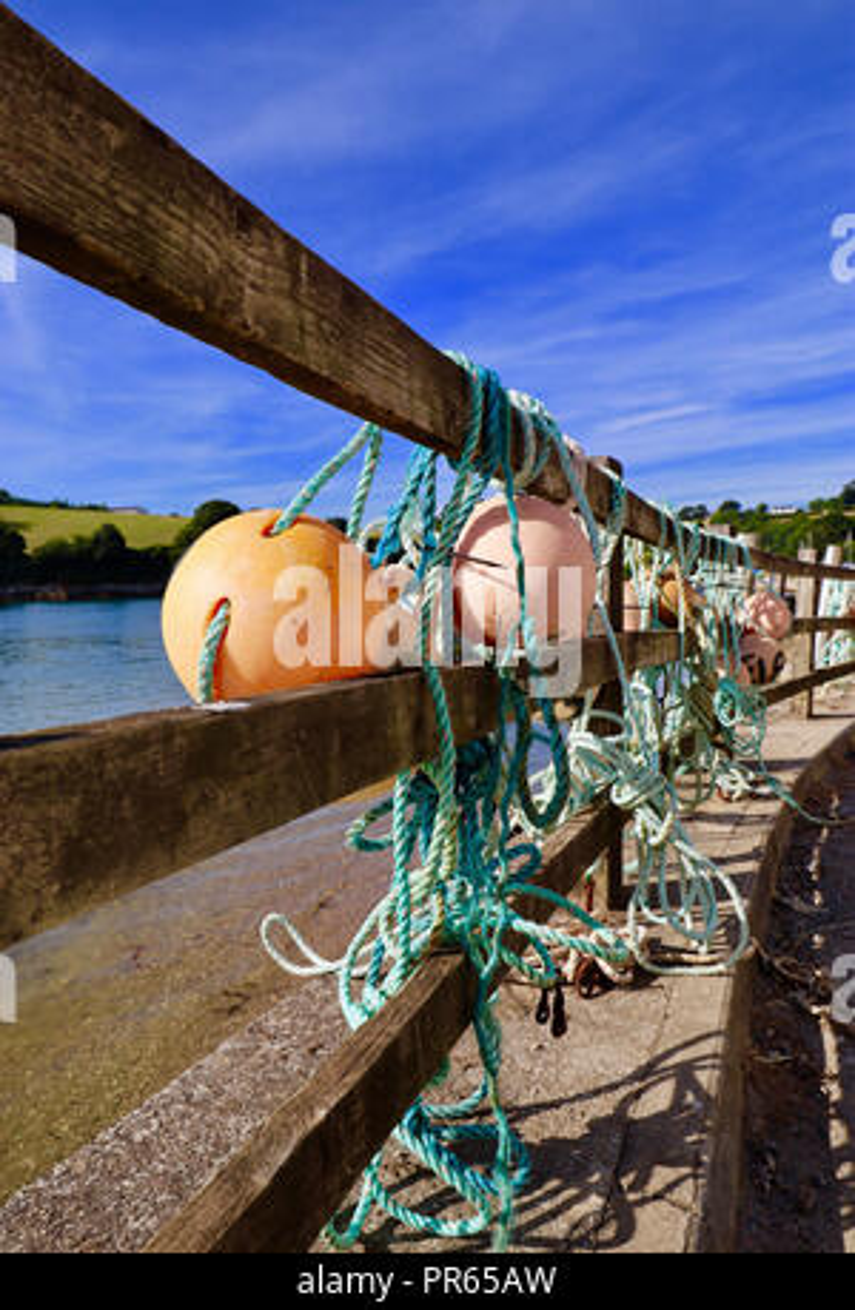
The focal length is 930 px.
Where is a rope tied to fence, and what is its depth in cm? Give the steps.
Position in the image: (500, 810)
Endpoints: (500, 383), (500, 1245)
Size in the image = 1245 - 383 = 862 px
Real size ≈ 119.7 cm
Depth = focal length * real size / size in the image = 930 * 119.7 / 862 = 129.1 cm
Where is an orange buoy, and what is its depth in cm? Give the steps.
Position in the image: (272, 608)
Endpoints: (163, 619), (383, 602)
Size in the image = sqrt((383 - 163)^2 + (619 - 602)^2) = 221 px
Real size ≈ 23.4 cm
Depth = focal length * real size / size in the image = 930 * 23.4 / 221 = 98.5 cm
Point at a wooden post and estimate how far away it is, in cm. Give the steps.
Position in the image: (614, 707)
Endpoints: (608, 457), (614, 907)
Size in the image = sqrt((614 - 608)^2 + (907 - 457)^2) = 450 px
Real size ≈ 101.9 cm
Depth = focal length * real size / size in the image = 930 * 101.9 / 450 = 210.6 cm
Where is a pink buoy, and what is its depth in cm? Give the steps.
Position in the image: (542, 573)
Endpoints: (457, 613), (585, 536)
Size in the image = sqrt((585 - 457)^2 + (613 - 536)^2) = 149 px
Real size ≈ 21.8 cm
Depth = focal length * real size / size in the image = 930 * 21.8 / 149 = 136.1 cm
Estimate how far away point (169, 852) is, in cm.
74.2
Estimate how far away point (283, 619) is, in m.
0.977
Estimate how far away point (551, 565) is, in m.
1.360
